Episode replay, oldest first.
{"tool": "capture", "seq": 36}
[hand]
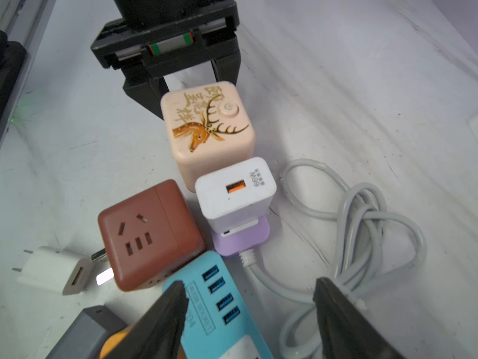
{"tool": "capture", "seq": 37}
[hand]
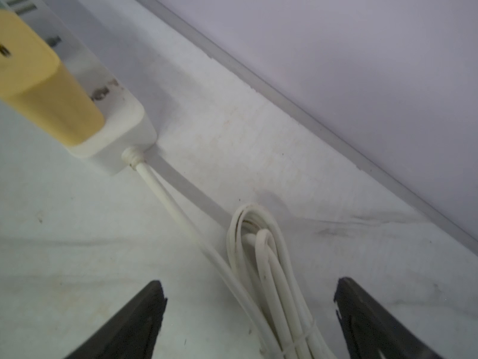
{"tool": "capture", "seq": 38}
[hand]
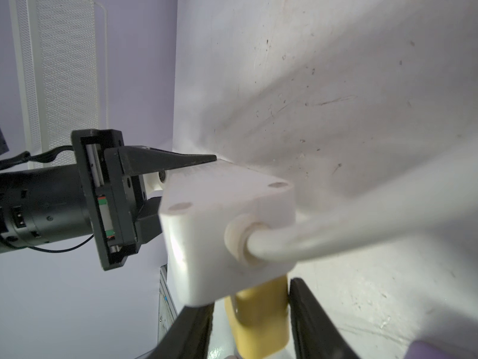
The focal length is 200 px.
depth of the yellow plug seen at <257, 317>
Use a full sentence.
The range from the camera to the yellow plug seen at <257, 317> is 83 mm.
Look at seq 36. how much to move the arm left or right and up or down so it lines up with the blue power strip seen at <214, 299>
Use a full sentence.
The gripper is lined up with the blue power strip seen at <214, 299> once it moves 28 mm left and 56 mm down.
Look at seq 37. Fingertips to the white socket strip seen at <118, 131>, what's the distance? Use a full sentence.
Measured from the fingertips, the white socket strip seen at <118, 131> is 111 mm away.
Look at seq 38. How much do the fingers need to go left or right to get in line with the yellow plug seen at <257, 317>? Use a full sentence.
Centering the tool tip on the yellow plug seen at <257, 317> calls for a sideways translation of 3 mm right.
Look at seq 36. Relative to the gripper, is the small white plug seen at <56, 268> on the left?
Yes
